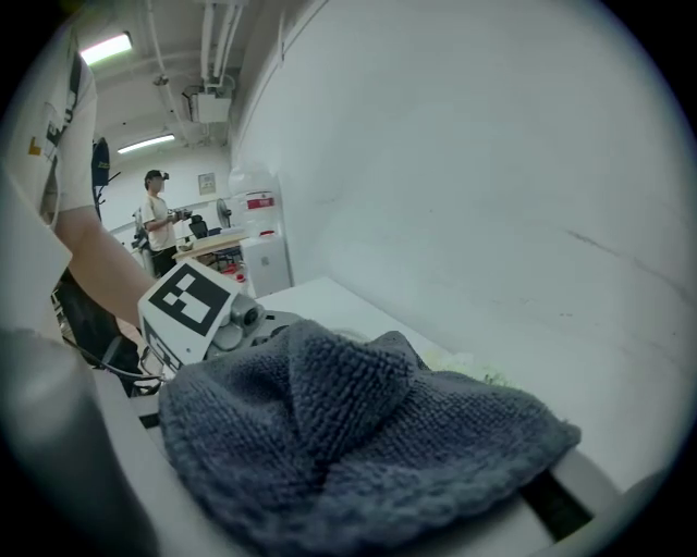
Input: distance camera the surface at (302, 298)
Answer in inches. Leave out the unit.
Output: 22.9
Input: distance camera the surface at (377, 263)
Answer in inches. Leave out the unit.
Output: 19.9
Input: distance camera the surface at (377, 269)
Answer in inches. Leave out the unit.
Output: 20.2
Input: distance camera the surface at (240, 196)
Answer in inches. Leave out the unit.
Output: 34.5
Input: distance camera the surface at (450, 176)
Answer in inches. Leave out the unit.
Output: 10.6
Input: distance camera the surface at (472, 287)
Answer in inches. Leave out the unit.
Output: 11.8
